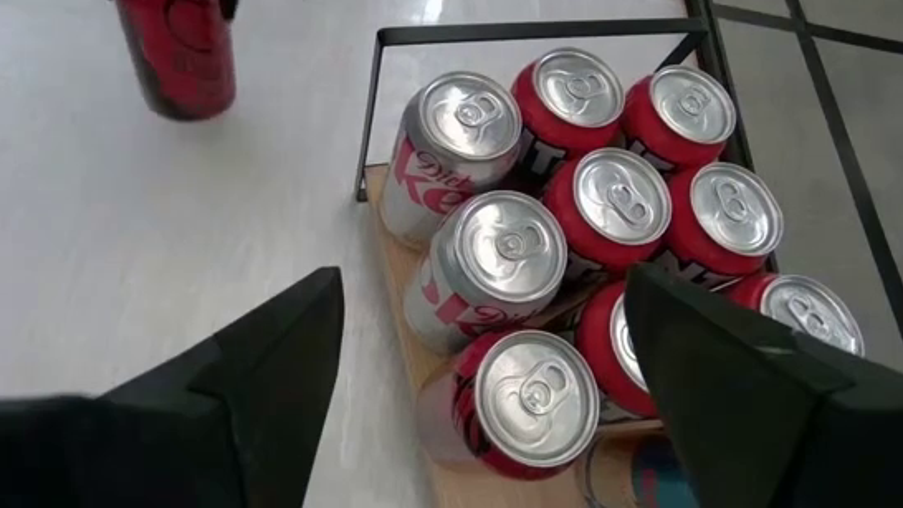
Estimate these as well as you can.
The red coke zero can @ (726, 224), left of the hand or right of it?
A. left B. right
B.
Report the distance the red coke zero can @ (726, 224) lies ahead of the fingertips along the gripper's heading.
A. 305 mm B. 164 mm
B.
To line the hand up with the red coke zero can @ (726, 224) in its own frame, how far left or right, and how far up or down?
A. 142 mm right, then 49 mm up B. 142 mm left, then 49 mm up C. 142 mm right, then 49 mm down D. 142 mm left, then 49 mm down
C.
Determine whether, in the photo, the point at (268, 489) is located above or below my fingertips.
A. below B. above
A.
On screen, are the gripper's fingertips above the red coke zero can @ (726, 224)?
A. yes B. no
B.
